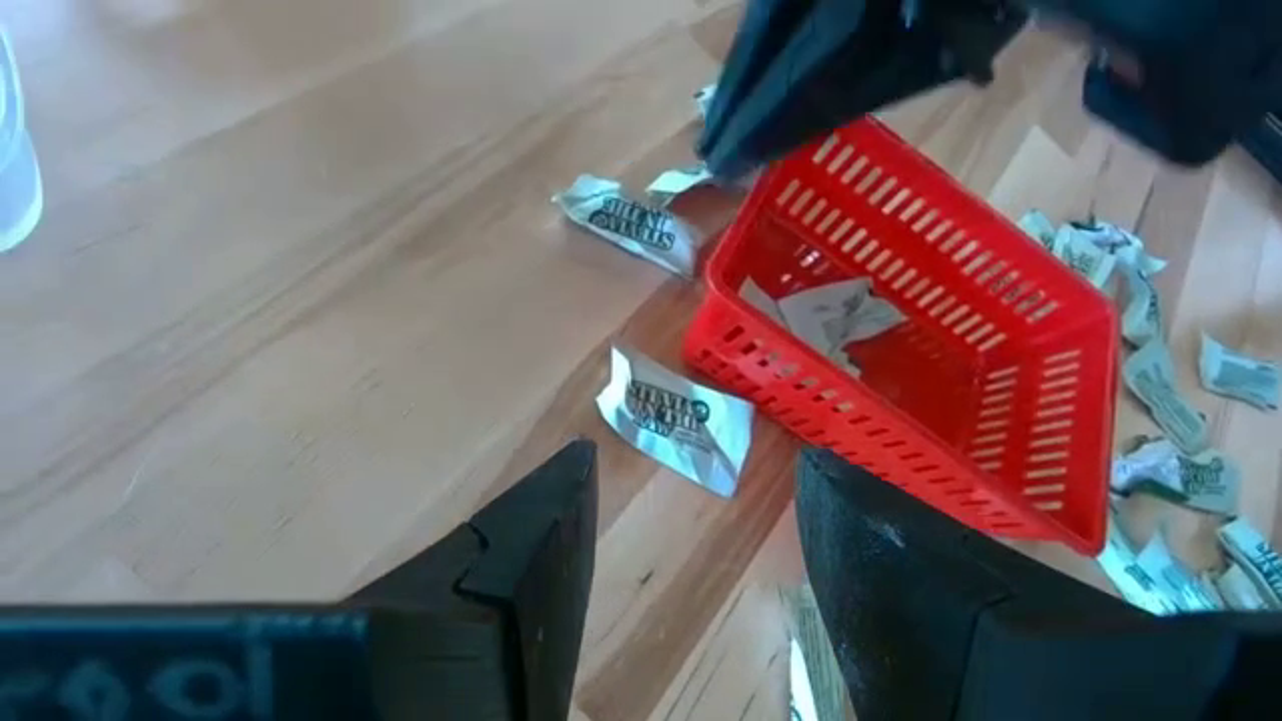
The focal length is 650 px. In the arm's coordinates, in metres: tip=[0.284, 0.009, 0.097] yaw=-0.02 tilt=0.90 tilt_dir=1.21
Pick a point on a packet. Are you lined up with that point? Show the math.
Packet: at (678, 419)
Where the gripper would land, going straight down: (548, 575)
Offset right in the picture: about 0.041 m
Offset up in the picture: about 0.055 m
Picture right, in the arm's axes = (cos(yaw), sin(yaw)) = (cos(-0.02), sin(-0.02)) = (1.000, -0.020)
Picture up, in the arm's axes = (-sin(yaw), cos(yaw)) = (0.020, 1.000)
Move = offset right * picture right + offset up * picture up = 0.041 * (1.000, -0.020) + 0.055 * (0.020, 1.000) = (0.042, 0.054) m
New position = tip + move = (0.284, 0.009) + (0.042, 0.054) = (0.326, 0.063) m
Length of the move = sqrt(0.042^2 + 0.054^2) = 0.068 m
Lined up (within 0.02 m)? 0.068 >= 0.02, so no
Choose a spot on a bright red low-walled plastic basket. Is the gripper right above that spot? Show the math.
Bright red low-walled plastic basket: at (972, 417)
Where the gripper would land, going straight down: (548, 575)
Offset right in the picture: about 0.177 m
Offset up in the picture: about 0.076 m
Picture right, in the arm's axes = (cos(yaw), sin(yaw)) = (cos(-0.02), sin(-0.02)) = (1.000, -0.020)
Picture up, in the arm's axes = (-sin(yaw), cos(yaw)) = (0.020, 1.000)
Move = offset right * picture right + offset up * picture up = 0.177 * (1.000, -0.020) + 0.076 * (0.020, 1.000) = (0.179, 0.072) m
New position = tip + move = (0.284, 0.009) + (0.179, 0.072) = (0.463, 0.081) m
Length of the move = sqrt(0.179^2 + 0.072^2) = 0.193 m
Lined up (within 0.02 m)? 0.193 >= 0.02, so no
